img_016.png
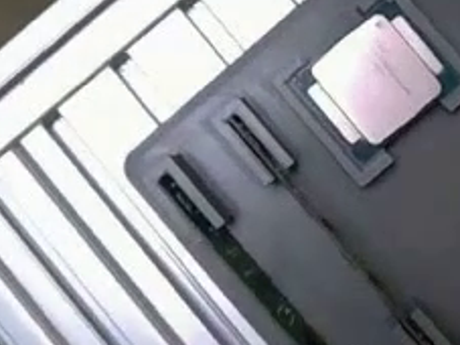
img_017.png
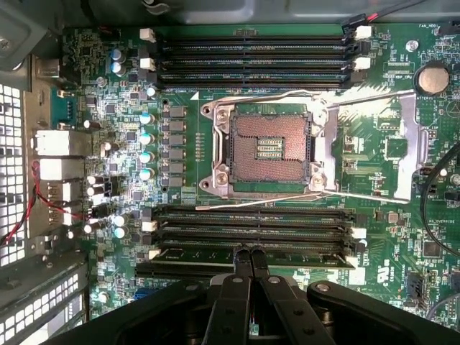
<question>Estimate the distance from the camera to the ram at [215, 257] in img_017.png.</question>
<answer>From the look of it, the ram at [215, 257] in img_017.png is 7.8 inches from the camera.</answer>
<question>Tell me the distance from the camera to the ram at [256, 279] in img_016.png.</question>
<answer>The ram at [256, 279] in img_016.png lies at roughly 12.7 inches from the camera.</answer>
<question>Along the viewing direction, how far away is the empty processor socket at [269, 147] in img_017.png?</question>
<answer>The empty processor socket at [269, 147] in img_017.png appears at a camera distance of 8.3 inches.</answer>
